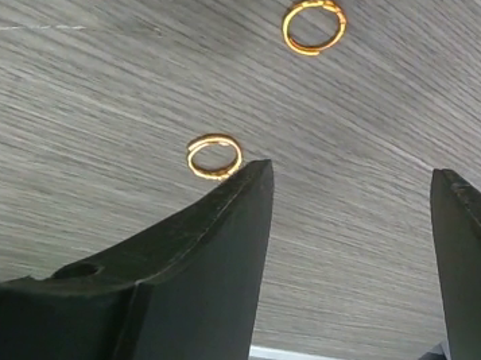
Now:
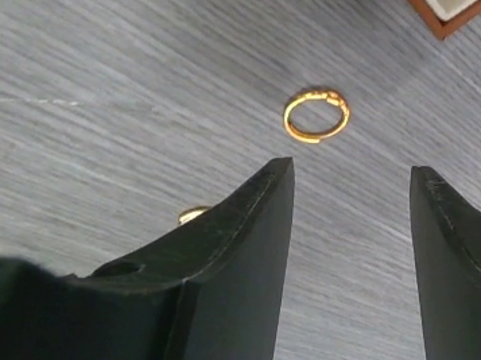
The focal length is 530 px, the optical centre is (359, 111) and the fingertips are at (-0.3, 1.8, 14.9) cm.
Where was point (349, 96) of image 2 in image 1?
[343, 3]
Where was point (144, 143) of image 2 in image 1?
[149, 68]
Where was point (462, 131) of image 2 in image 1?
[453, 35]
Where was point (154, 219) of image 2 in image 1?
[163, 151]
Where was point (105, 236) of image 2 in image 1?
[117, 173]
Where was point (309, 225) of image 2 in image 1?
[313, 147]
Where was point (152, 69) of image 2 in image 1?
out of view
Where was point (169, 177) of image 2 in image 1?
[175, 103]
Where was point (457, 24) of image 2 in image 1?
out of view
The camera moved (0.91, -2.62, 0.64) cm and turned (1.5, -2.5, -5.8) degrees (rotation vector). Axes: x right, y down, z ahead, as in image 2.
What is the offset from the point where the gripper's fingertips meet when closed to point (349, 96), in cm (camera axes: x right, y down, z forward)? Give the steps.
Match in image 1: (343, 3)
Lens distortion: small
Corrected for the turn = (343, 3) rotated by (-1.5, 2.5, 5.8) degrees = (376, 17)
Parallax in y = 17 - 96 = -79 px
Pixels from centre = 17 - 111 = -94 px
Depth = (focal length * move down - pixels from centre * move ahead) / parallax = (530 * (-2.62) - (-94) * 0.64) / (-79) = (-1388.6 - (-60.16)) / (-79) = -1328.44 / (-79) = 16.8 cm
Right of the camera = (x - centre x) * depth / focal length = (349 - 359) * 16.8 / 530 = -0.3 cm
Down from the camera = (y - centre y) * depth / focal length = (96 - 111) * 16.8 / 530 = -0.5 cm
From the fingertips = (right, down, depth) - fingertips = (-0.3, -0.5, 16.8) - (-0.3, 1.8, 14.9) = (0.0, -2.3, 1.9) cm
Between the fingers? no
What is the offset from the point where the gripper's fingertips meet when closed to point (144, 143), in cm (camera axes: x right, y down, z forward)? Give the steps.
Match in image 1: (149, 68)
Lens distortion: small
Corrected for the turn = (149, 68) rotated by (-1.5, 2.5, 5.8) degrees = (180, 63)
Parallax in y = 63 - 143 = -80 px
Pixels from centre = 63 - 111 = -48 px
Depth = (focal length * move down - pixels from centre * move ahead) / parallax = (530 * (-2.62) - (-48) * 0.64) / (-80) = (-1388.6 - (-30.72)) / (-80) = -1357.88 / (-80) = 17.0 cm
Right of the camera = (x - centre x) * depth / focal length = (144 - 359) * 17.0 / 530 = -6.9 cm
Down from the camera = (y - centre y) * depth / focal length = (143 - 111) * 17.0 / 530 = 1.0 cm
From the fingertips = (right, down, depth) - fingertips = (-6.9, 1.0, 17.0) - (-0.3, 1.8, 14.9) = (-6.6, -0.8, 2.1) cm
Between the fingers? no
